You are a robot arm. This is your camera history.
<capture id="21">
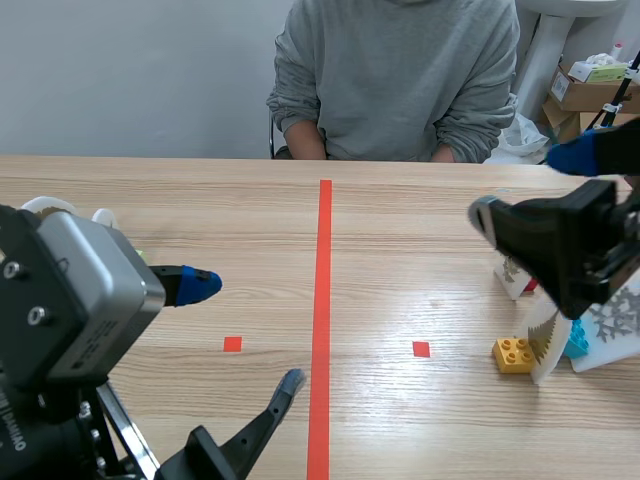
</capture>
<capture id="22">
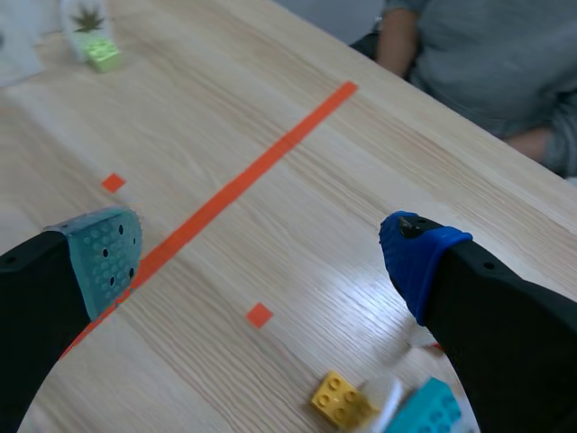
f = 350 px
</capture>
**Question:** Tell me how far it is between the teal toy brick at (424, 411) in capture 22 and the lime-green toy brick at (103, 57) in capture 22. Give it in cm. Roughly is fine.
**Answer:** ~53 centimetres

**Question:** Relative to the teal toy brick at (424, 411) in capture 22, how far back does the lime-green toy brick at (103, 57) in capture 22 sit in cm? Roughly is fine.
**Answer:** ~16 centimetres

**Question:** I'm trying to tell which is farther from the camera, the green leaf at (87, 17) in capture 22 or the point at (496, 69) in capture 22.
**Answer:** the point at (496, 69) in capture 22

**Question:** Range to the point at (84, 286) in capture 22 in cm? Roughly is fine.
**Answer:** ~10 centimetres

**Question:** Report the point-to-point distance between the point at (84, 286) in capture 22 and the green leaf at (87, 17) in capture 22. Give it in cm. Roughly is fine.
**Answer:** ~47 centimetres

